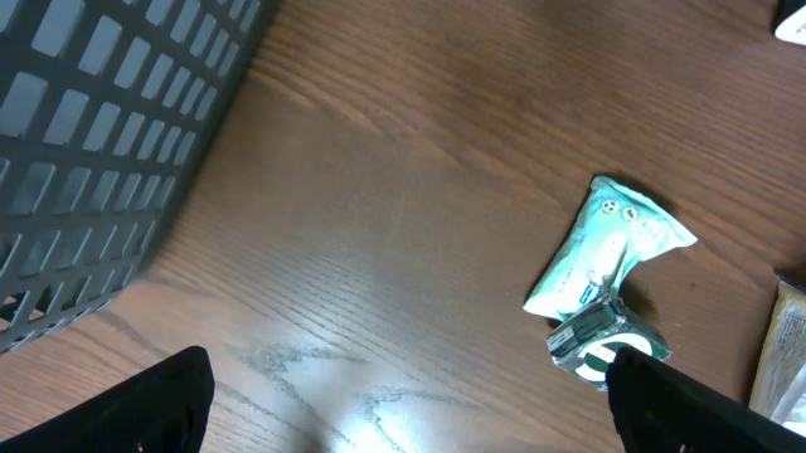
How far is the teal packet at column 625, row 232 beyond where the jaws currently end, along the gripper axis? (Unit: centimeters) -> 20.7
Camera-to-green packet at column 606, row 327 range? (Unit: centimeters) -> 28.9
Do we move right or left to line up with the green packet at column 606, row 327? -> right
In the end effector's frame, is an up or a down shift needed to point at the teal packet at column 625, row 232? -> down
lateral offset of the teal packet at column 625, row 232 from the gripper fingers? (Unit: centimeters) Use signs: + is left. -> -16.8
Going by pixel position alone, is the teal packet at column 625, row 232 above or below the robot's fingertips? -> above
